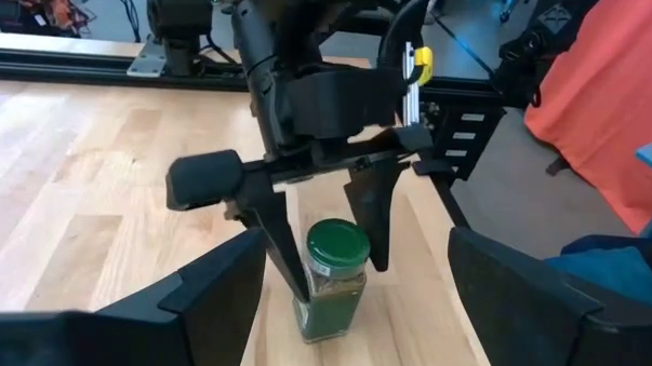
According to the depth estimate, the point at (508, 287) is 3 in from the camera.
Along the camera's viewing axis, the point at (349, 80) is 7 in out.
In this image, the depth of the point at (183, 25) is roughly 21 in.
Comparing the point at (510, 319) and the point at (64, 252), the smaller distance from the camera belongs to the point at (510, 319).
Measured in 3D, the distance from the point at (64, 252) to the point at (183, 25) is 14 in.
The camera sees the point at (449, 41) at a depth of 140 in.
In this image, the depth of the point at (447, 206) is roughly 17 in.
